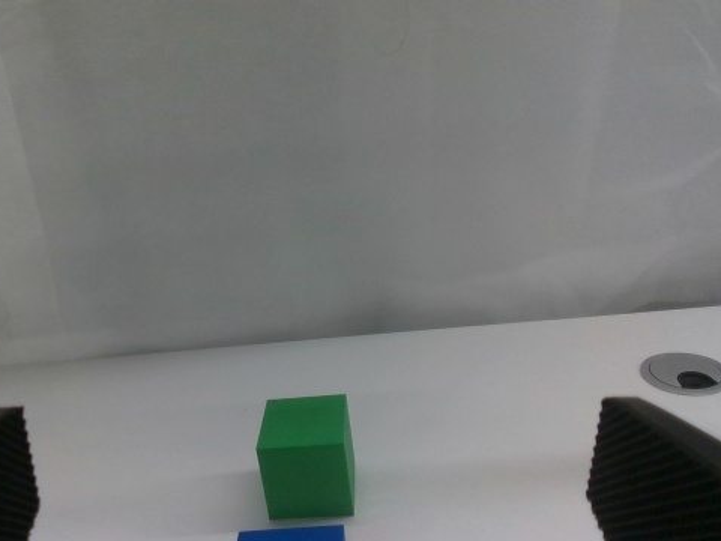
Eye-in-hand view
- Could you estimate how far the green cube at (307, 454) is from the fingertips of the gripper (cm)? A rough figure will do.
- 26 centimetres
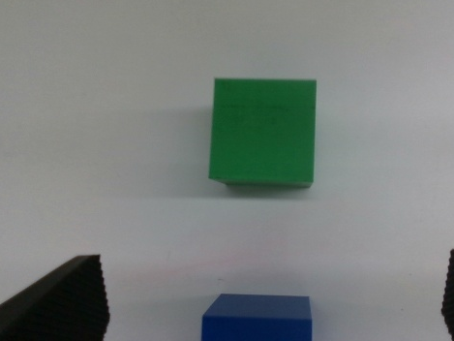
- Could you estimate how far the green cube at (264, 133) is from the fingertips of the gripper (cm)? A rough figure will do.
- 9 centimetres
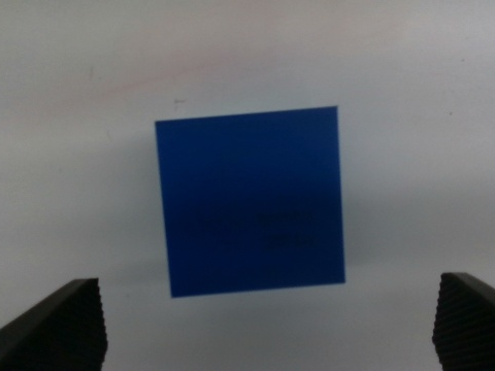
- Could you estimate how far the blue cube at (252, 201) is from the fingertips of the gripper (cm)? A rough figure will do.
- 3 centimetres
